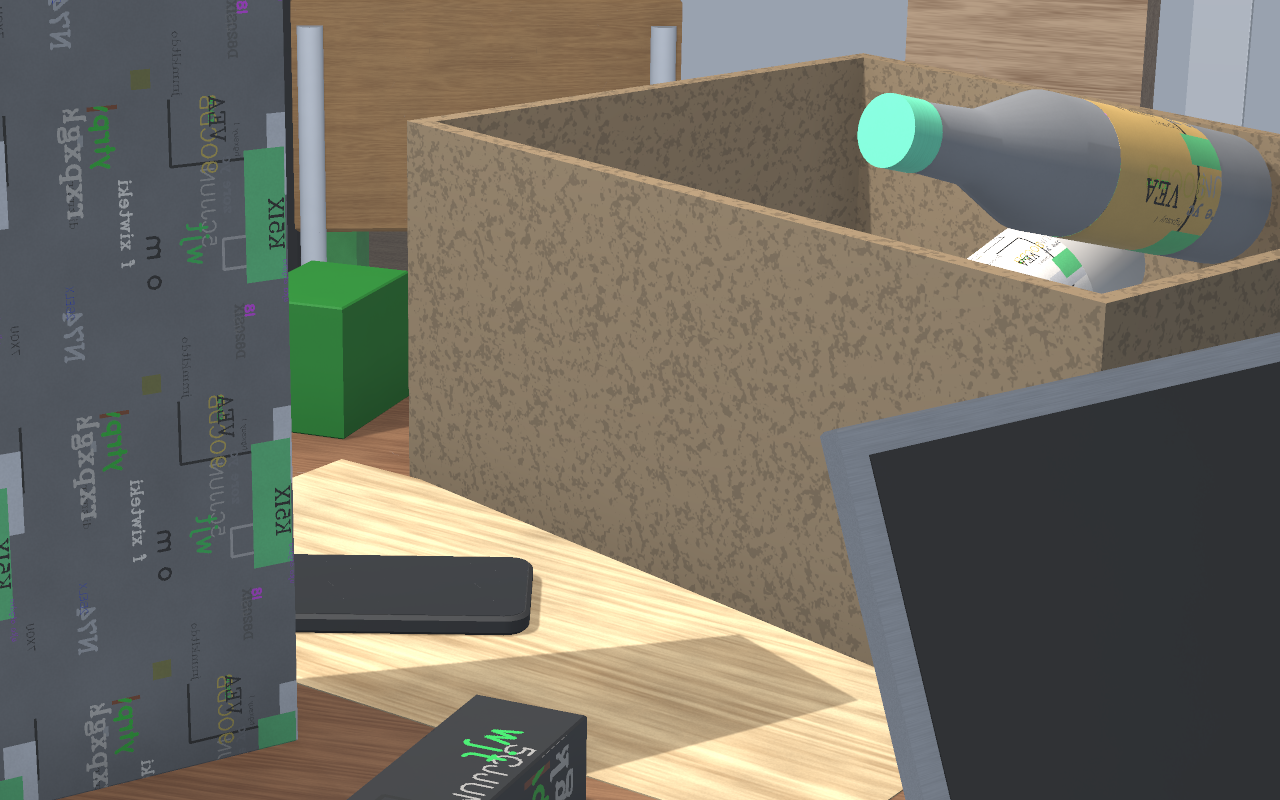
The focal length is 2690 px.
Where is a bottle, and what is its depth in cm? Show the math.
Location: (1082, 170)
Edges: (1050, 236), (1078, 98)
Apparent span = √((1078 - 1050)² + (236 - 98)²) = 141 px
True span ≈ 5.9 cm
Depth = focal length × true span / apparent span = 2690 × 5.9 / 141 = 112.6 cm
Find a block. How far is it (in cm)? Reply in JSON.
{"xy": [346, 346], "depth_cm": 130.7}
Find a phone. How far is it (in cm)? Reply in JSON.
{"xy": [412, 594], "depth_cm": 109.8}
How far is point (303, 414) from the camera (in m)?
1.32
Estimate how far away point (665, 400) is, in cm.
111.9
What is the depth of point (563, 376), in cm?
116.7
